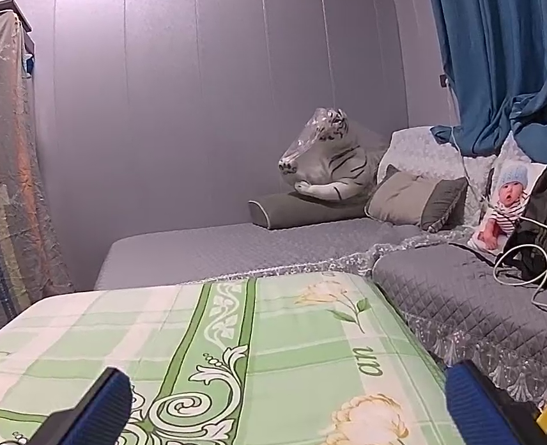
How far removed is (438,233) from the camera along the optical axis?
1.551 m

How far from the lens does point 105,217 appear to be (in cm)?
197.7

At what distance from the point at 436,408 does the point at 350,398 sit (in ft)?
0.281

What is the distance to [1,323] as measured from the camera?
4.306ft

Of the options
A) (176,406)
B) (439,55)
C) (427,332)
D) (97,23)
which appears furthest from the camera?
(439,55)

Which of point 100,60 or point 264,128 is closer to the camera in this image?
point 100,60

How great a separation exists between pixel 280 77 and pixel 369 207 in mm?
917

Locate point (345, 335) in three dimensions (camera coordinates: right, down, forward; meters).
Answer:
(0.092, 0.143, 0.481)

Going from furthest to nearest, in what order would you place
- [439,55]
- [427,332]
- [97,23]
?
[439,55], [97,23], [427,332]

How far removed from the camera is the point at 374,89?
2439 millimetres

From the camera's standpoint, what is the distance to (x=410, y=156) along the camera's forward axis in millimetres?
2040

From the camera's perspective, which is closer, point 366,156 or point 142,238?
point 142,238

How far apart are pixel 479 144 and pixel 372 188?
2.235 ft

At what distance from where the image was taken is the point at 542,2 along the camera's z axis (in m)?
1.185

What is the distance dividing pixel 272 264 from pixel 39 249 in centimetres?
94.8

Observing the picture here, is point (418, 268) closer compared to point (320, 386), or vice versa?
point (320, 386)

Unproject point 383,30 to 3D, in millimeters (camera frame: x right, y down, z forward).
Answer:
(736, -1344, 2413)

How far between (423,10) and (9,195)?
251.8cm

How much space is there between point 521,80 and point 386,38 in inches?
45.92

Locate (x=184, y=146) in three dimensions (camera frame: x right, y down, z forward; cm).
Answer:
(-48.0, -41.9, 207.5)

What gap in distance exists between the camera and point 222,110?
6.944 feet

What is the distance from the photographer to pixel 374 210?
79.18 inches

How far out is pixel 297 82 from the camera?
2.248m
